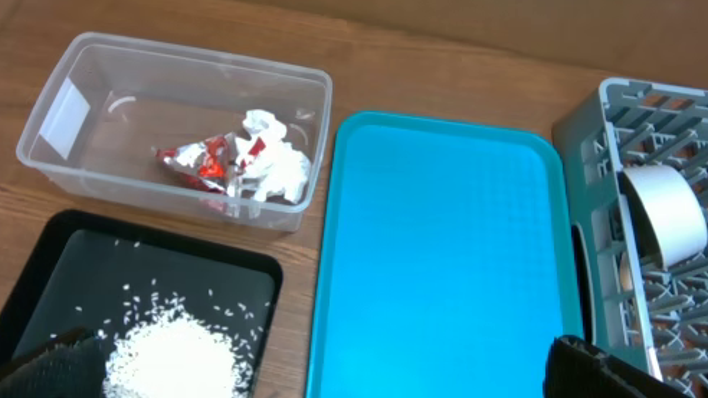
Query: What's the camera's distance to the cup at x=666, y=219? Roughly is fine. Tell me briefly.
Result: Estimated at 19 in.
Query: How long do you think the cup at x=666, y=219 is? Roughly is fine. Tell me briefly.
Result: I make the cup at x=666, y=219 about 4 in.
